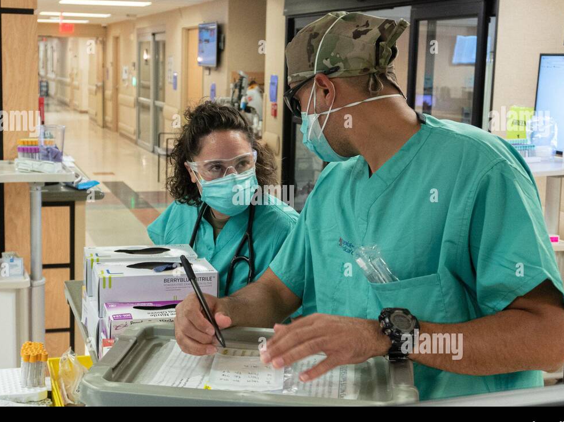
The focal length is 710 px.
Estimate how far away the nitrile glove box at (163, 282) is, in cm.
189.9
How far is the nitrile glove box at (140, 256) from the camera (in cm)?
207.2
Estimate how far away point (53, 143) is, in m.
3.938
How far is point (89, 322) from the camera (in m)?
2.014
